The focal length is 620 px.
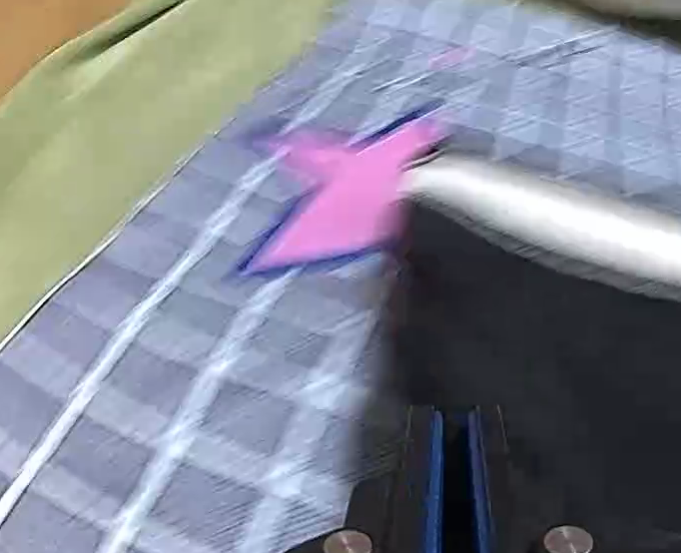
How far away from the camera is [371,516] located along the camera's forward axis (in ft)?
0.266

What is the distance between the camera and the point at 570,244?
0.900 ft

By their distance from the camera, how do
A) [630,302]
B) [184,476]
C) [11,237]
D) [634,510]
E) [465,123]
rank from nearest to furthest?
[634,510] < [184,476] < [630,302] < [11,237] < [465,123]

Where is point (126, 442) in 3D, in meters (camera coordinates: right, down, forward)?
(-0.086, 0.064, 0.226)

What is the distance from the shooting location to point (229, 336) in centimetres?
27.0

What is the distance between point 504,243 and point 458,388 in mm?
78

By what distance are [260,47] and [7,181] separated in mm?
239

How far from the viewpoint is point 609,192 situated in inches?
13.91

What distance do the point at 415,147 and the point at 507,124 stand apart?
0.250 ft

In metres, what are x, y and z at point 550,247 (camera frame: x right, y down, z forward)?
(0.096, -0.014, 0.272)

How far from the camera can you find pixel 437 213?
0.288 meters

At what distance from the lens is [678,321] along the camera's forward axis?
0.774 feet

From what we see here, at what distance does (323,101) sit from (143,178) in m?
0.142

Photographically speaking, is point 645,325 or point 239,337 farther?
point 239,337

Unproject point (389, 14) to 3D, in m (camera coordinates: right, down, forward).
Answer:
(0.037, -0.226, 0.497)

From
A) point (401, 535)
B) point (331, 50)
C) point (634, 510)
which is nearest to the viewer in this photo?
point (401, 535)

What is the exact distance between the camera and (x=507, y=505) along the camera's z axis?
0.078 m

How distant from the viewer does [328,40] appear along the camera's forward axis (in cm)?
48.8

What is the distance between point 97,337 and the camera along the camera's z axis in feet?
0.856

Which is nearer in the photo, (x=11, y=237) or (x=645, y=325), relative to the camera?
(x=645, y=325)

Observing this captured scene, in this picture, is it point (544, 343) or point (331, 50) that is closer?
point (544, 343)

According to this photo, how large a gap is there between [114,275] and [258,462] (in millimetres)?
125

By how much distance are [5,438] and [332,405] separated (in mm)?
138
